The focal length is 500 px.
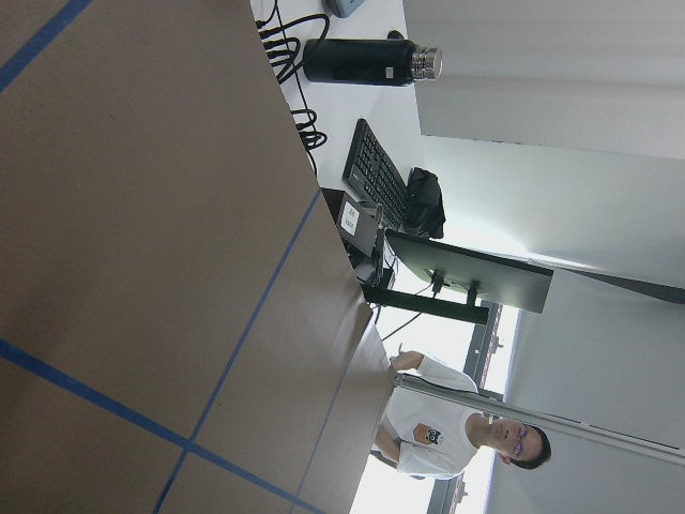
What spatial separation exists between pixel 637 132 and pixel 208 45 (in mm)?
2146

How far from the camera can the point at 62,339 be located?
395 millimetres

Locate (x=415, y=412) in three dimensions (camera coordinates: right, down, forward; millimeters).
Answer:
(331, 693, 2243)

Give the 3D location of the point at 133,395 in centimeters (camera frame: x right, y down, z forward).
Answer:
(-20.1, 13.1, 47.7)

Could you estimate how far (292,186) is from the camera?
680 millimetres

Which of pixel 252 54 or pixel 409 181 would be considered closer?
pixel 252 54

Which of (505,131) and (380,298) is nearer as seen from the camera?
(380,298)

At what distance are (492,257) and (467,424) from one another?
1.51m

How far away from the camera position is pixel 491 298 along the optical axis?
4.024 ft

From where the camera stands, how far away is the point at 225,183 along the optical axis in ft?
1.79

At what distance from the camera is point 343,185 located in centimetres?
107.8

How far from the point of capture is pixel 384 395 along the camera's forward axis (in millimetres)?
1325

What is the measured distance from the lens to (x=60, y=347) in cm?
39.4

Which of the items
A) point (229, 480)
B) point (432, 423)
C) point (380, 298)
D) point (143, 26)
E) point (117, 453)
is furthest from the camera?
point (432, 423)

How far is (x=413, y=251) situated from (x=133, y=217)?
0.68 metres

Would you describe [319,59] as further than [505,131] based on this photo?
No

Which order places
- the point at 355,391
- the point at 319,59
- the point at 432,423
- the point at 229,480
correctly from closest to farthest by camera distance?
the point at 229,480 → the point at 319,59 → the point at 355,391 → the point at 432,423

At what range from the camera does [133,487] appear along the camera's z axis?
49.9 centimetres

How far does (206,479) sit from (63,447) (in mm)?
244

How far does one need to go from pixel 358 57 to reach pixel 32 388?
0.66 m

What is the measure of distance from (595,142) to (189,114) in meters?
2.09

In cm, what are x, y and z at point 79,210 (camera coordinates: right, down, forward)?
(-20.5, -3.8, 38.7)

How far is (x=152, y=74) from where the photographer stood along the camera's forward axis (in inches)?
16.78
